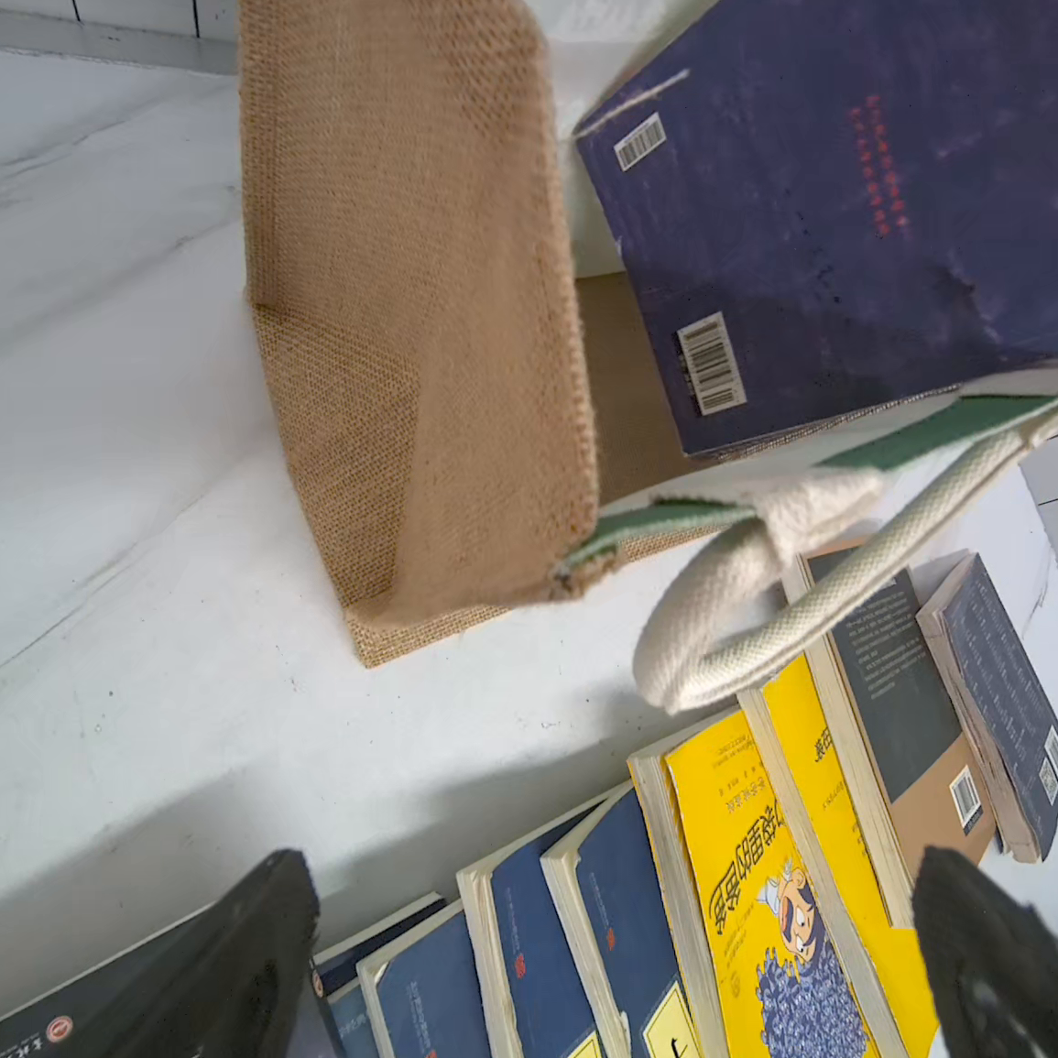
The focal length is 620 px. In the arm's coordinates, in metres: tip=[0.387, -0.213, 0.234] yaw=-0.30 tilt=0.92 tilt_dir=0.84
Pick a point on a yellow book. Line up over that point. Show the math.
Yellow book: at (793, 1023)
Going straight down, the gripper lands at: (368, 801)
Offset right in the image ≈ 0.206 m
Offset up in the image ≈ -0.098 m
Image right, in the arm's axes = (cos(yaw), sin(yaw)) = (cos(-0.30), sin(-0.30)) = (0.955, -0.296)
Image up, in the arm's axes = (-sin(yaw), cos(yaw)) = (0.296, 0.955)
Move = offset right × image right + offset up × image up = 0.206 × (0.955, -0.296) + (-0.098) × (0.296, 0.955) = (0.168, -0.155) m
New position = tip + move = (0.387, -0.213) + (0.168, -0.155) = (0.555, -0.368) m
Distance to move = √(0.168² + (-0.155)²) = 0.229 m
Already lined up (within 0.02 m)? 0.229 ≥ 0.02, so no
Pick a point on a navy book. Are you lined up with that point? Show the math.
Navy book: at (910, 191)
Going straight down, the gripper lands at: (368, 801)
Offset right in the image ≈ 0.115 m
Offset up in the image ≈ 0.183 m
Image right, in the arm's axes = (cos(yaw), sin(yaw)) = (cos(-0.30), sin(-0.30)) = (0.955, -0.296)
Image up, in the arm's axes = (-sin(yaw), cos(yaw)) = (0.296, 0.955)
Move = offset right × image right + offset up × image up = 0.115 × (0.955, -0.296) + 0.183 × (0.296, 0.955) = (0.164, 0.141) m
New position = tip + move = (0.387, -0.213) + (0.164, 0.141) = (0.551, -0.072) m
Distance to move = √(0.164² + 0.141²) = 0.216 m
Lined up (within 0.02 m)? 0.216 ≥ 0.02, so no
